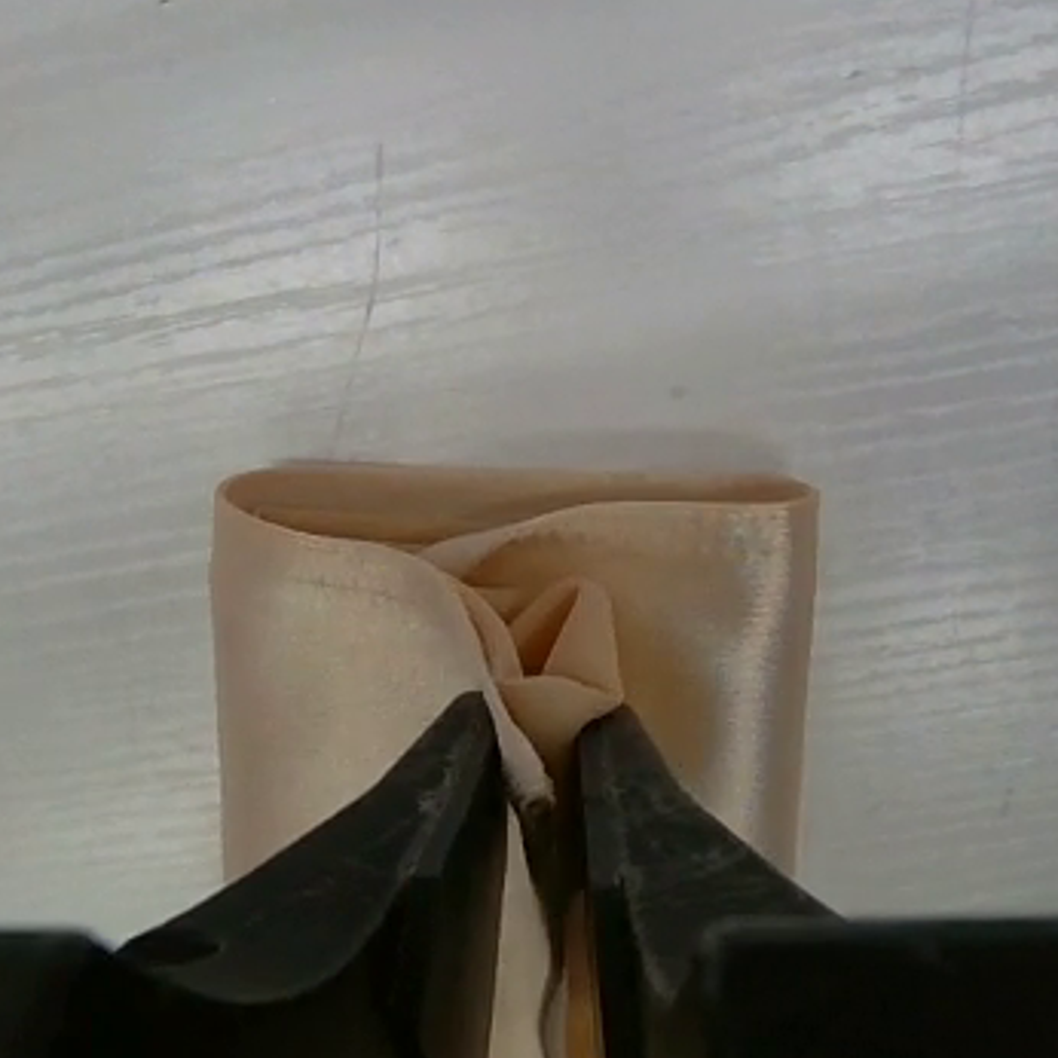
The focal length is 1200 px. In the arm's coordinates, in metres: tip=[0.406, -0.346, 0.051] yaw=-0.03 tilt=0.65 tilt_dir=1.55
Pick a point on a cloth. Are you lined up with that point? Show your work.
Cloth: at (380, 588)
Where the gripper would land if lowered vertically: (542, 719)
Offset right in the picture ≈ -0.022 m
Offset up in the picture ≈ 0.012 m
Picture right, in the arm's axes = (cos(yaw), sin(yaw)) = (cos(-0.03), sin(-0.03)) = (1.000, -0.030)
Picture up, in the arm's axes = (-sin(yaw), cos(yaw)) = (0.030, 1.000)
Move = offset right × picture right + offset up × picture up = -0.022 × (1.000, -0.030) + 0.012 × (0.030, 1.000) = (-0.022, 0.013) m
New position = tip + move = (0.406, -0.346) + (-0.022, 0.013) = (0.384, -0.333) m
Distance to move = √((-0.022)² + 0.013²) = 0.026 m
Lined up (within 0.02 m)? 0.026 ≥ 0.02, so no
